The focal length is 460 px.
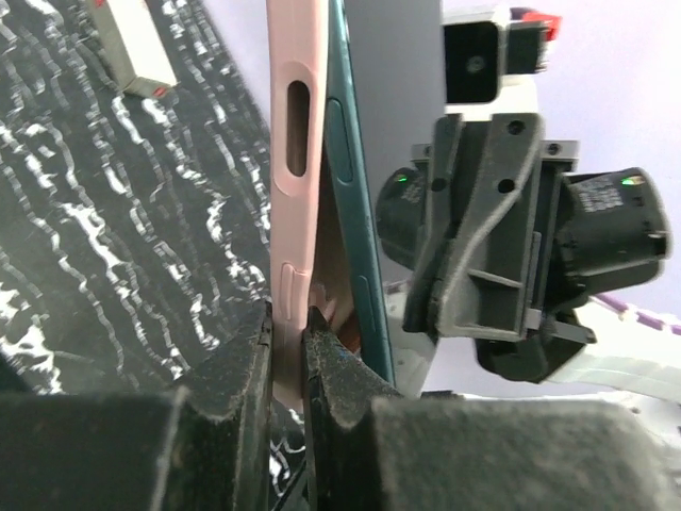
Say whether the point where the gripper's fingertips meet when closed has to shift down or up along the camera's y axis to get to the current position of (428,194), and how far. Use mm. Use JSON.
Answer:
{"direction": "up", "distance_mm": 45}

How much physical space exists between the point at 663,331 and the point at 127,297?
41.6 centimetres

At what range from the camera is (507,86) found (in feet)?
0.80

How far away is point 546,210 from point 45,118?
0.39m

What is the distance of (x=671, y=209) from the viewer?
0.62 meters

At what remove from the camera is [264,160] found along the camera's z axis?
0.66 metres

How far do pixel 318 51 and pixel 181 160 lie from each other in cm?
45.6

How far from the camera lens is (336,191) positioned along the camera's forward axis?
12.9cm

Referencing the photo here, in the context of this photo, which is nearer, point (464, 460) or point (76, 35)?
point (464, 460)

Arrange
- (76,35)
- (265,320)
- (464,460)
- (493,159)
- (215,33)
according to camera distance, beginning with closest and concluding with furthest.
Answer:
(464,460), (265,320), (493,159), (76,35), (215,33)

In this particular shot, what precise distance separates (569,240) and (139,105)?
43.0cm

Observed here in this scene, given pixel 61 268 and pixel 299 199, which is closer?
pixel 299 199

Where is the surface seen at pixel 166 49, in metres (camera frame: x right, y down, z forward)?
(-0.220, -0.261, 0.562)

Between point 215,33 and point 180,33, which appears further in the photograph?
point 215,33

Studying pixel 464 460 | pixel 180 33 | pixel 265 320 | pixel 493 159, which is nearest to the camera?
pixel 464 460

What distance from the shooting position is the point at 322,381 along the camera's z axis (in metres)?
0.08

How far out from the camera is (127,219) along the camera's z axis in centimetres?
40.3

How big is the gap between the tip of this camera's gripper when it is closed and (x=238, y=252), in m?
0.39

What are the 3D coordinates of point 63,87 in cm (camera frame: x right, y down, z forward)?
(-25.4, -15.4, 39.7)

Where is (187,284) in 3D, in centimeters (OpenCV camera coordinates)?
(-15.0, 2.9, 43.8)

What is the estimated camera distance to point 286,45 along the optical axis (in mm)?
87

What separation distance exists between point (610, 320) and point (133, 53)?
1.608ft

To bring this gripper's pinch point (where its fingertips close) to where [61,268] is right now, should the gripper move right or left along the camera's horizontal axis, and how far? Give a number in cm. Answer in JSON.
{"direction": "left", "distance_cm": 19.5}

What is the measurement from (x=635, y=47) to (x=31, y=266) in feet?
2.22

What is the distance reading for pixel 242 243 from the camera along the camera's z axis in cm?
54.1

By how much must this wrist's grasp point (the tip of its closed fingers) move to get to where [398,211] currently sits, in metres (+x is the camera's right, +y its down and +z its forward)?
(0.045, -0.040, 0.079)

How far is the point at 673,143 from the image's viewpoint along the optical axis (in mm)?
593
